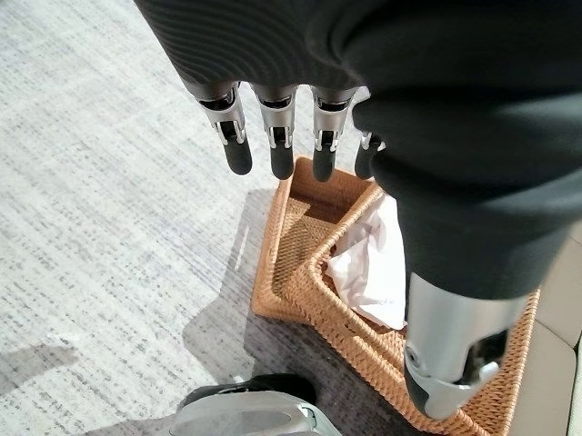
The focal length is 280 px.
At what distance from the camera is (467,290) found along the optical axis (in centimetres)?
6.6

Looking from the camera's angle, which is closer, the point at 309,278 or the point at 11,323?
the point at 309,278

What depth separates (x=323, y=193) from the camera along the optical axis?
0.581 m

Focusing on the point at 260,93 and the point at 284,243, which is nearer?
the point at 260,93

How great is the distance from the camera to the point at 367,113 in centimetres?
6.3

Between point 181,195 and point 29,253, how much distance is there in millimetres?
220

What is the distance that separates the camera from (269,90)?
0.412ft

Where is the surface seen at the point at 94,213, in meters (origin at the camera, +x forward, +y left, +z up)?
(0.441, 0.313, 0.033)

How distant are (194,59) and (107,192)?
1.545 ft

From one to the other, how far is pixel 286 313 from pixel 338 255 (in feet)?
0.369

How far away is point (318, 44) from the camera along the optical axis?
61 millimetres

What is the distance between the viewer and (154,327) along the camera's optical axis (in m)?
0.408

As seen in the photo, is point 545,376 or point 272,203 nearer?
point 545,376

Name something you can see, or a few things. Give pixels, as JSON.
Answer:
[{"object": "basket", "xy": [300, 273]}]

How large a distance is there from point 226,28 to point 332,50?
27 millimetres

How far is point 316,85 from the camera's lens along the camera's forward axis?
3.32 inches

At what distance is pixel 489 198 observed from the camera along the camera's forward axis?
0.053 meters

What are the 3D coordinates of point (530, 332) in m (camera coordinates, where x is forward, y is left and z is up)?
(0.342, -0.280, -0.119)
